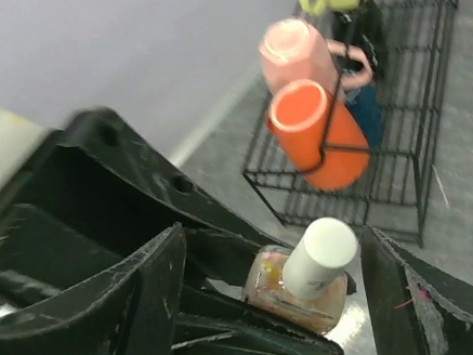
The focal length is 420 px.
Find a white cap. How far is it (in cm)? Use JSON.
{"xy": [329, 247], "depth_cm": 12.5}
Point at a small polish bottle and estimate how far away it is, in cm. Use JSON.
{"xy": [298, 285], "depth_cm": 14.0}
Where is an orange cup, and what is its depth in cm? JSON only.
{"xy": [300, 107], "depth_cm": 40.2}
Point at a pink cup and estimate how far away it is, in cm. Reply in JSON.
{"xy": [296, 52], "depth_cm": 43.0}
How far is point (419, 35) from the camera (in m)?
0.702
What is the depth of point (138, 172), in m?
0.160
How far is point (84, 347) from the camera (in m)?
0.072
